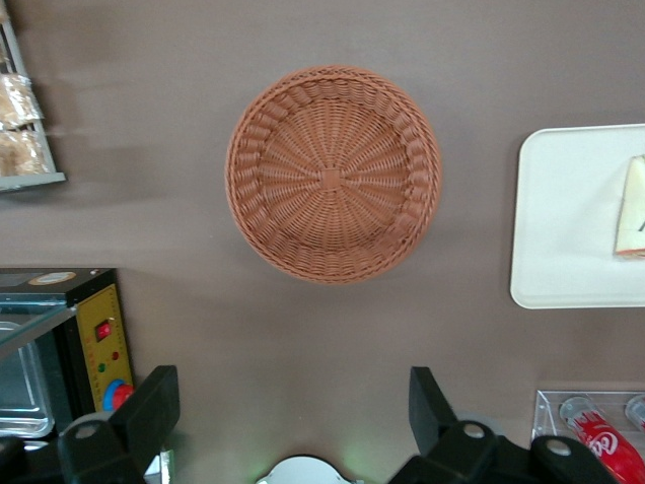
Pixel (x=508, y=36) vs pixel (x=400, y=365), which is nearer the lens? Reply in plain English. Pixel (x=508, y=36), I think.
